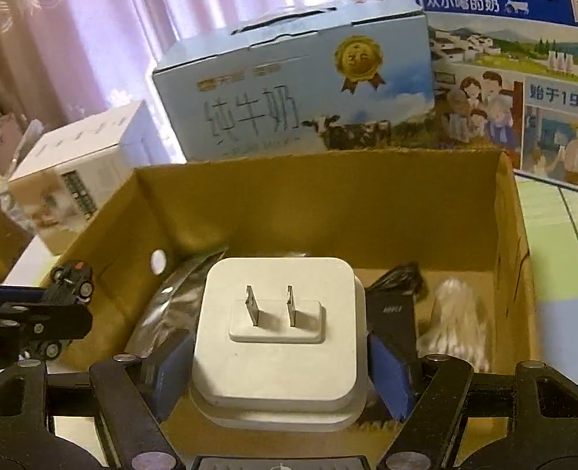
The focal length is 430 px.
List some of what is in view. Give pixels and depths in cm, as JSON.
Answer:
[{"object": "white square plug adapter", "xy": [282, 332], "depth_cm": 12.5}]

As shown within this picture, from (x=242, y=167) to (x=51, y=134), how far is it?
366 mm

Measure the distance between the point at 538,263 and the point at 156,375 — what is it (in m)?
0.361

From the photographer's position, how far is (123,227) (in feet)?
1.229

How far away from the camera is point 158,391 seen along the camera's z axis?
0.099 m

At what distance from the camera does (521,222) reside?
226 millimetres

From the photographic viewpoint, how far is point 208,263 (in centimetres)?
39.6

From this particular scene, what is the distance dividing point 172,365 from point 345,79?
343mm

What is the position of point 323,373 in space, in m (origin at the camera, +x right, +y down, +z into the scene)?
(0.010, 0.038, 0.116)

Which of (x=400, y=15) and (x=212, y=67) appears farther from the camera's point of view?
(x=212, y=67)

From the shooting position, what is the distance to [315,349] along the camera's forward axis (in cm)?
12.1

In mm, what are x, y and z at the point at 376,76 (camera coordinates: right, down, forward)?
(84, -150, 387)

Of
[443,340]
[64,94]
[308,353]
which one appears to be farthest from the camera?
[64,94]

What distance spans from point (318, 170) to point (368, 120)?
0.116 m

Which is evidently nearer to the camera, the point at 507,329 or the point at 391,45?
the point at 507,329

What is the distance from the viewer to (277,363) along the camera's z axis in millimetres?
119

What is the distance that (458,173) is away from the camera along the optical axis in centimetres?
30.2

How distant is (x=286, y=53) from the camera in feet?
1.224
